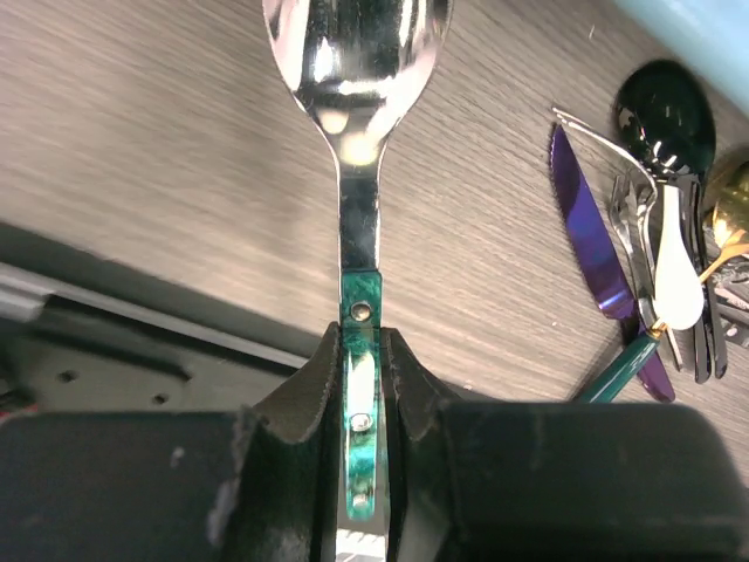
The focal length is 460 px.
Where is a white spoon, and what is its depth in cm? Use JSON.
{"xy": [678, 275], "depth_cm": 23.6}
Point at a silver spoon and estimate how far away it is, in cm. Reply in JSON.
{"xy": [355, 70], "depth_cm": 11.3}
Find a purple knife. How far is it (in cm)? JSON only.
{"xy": [591, 233], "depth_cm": 22.7}
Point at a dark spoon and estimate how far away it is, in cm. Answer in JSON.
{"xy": [666, 105], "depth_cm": 19.8}
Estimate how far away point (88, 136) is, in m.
0.167
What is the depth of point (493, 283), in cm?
23.4
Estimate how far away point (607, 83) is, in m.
0.195
